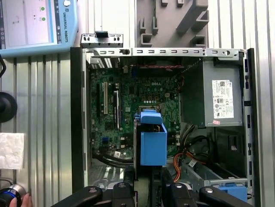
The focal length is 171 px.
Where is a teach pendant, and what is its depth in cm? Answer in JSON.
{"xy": [34, 22], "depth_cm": 44.6}
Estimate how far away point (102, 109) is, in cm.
45.9
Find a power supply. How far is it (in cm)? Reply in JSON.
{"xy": [215, 99], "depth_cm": 34.2}
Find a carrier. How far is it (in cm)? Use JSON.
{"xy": [152, 142], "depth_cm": 12.5}
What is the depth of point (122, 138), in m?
0.446
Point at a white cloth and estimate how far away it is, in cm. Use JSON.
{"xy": [11, 151], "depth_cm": 45.5}
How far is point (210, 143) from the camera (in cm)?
48.6
